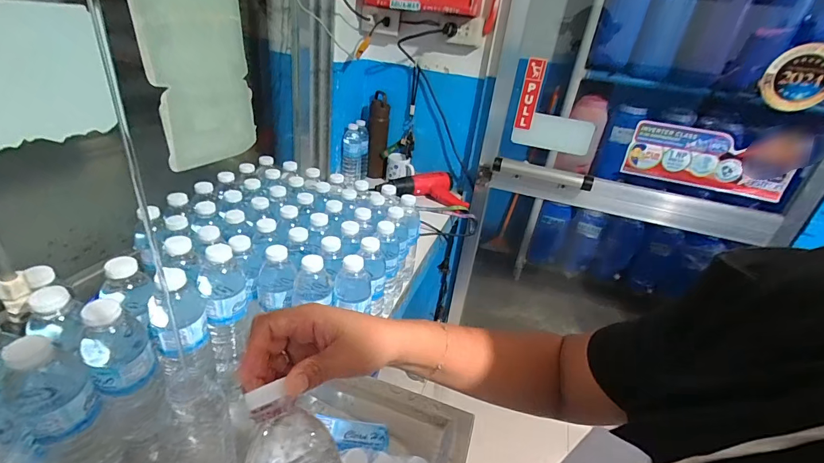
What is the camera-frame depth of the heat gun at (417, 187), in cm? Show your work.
Edge pixels: (374, 186), (469, 206)
True size across the view ≈ 31.3 cm
Apparent size = √((469 - 374)² + (206 - 186)²) = 97 px
Focal length ≈ 390 px
Distance from the camera = focal length · true size / apparent size = 390 · 31.3 / 97 = 125.8 cm
